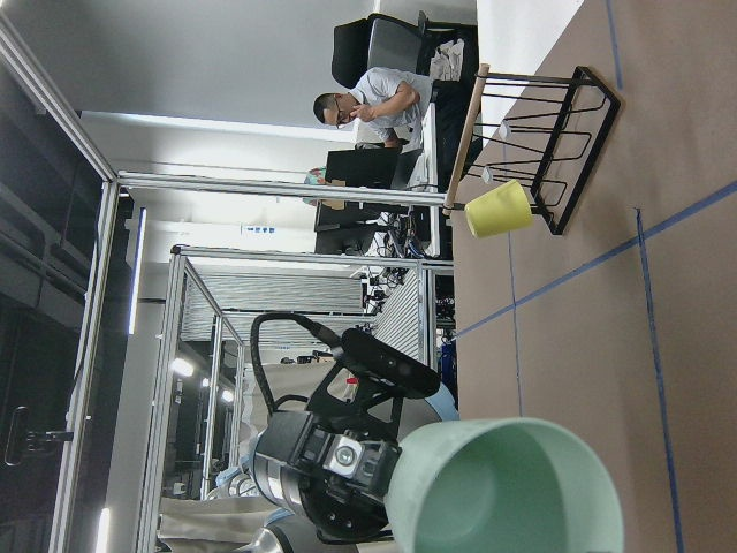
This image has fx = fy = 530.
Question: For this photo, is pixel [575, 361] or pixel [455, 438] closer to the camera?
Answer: pixel [455, 438]

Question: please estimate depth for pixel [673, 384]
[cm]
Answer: 58.4

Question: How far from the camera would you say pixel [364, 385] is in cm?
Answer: 38.4

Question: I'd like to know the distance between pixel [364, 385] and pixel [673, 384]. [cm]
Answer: 39.4

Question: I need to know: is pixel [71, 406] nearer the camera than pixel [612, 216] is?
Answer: No

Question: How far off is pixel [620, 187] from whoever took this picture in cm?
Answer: 69.6

